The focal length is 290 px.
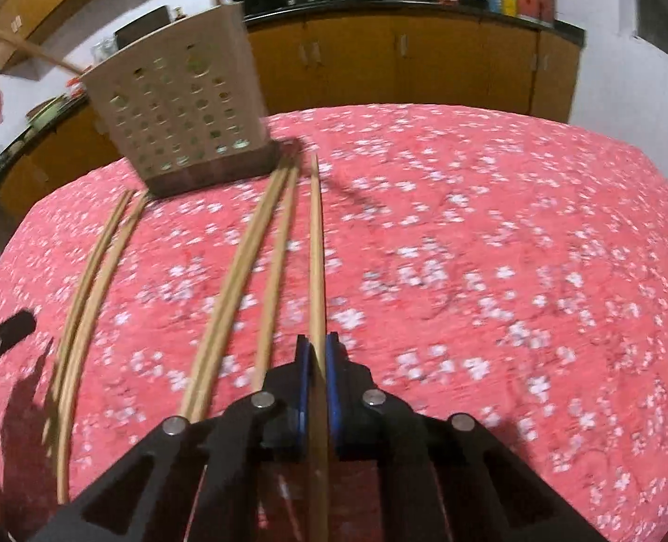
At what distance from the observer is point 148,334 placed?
143 mm

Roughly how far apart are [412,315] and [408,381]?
0.110ft

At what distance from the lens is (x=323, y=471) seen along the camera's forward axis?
0.308ft

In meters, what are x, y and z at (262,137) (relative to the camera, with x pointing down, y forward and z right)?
(-0.105, 0.204, -0.055)

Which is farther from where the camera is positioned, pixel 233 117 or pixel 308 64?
pixel 308 64

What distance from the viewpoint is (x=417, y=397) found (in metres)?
0.11

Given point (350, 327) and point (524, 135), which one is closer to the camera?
point (350, 327)

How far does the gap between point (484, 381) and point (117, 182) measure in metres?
0.41

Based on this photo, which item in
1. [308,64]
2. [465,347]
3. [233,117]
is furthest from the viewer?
[308,64]

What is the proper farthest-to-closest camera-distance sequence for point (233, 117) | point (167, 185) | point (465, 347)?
point (167, 185) > point (233, 117) > point (465, 347)

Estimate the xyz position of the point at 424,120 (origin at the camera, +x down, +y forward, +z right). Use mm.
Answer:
(-161, 267, 99)

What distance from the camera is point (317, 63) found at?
101.7cm

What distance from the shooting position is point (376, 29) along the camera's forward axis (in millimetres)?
894

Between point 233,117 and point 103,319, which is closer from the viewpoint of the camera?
point 103,319

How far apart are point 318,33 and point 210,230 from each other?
1199 mm

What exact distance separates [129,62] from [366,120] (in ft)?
0.75

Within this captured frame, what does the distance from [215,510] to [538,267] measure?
18.9 centimetres

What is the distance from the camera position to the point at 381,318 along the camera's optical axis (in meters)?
0.14

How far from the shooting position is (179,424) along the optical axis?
0.06 metres

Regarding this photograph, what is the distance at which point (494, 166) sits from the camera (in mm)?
209

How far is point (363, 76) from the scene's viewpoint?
1083 millimetres

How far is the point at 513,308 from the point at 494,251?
0.04 meters

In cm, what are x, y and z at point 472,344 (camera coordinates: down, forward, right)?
(3.5, 12.4, 6.7)
